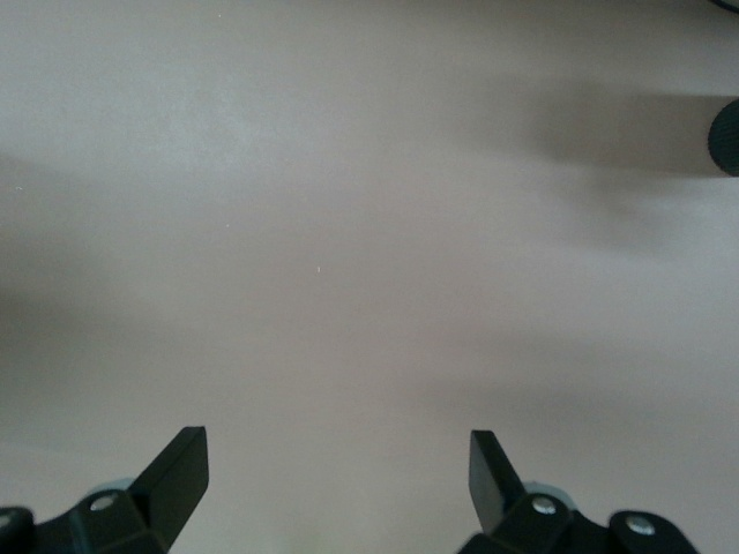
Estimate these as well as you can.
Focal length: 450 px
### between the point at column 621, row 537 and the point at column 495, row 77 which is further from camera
point at column 495, row 77

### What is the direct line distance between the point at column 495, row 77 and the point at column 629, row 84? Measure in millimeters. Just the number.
164

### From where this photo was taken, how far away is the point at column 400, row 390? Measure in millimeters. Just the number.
606

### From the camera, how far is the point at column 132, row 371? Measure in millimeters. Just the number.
617

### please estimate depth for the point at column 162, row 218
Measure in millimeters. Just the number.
586

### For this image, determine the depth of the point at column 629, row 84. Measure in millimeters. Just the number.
543

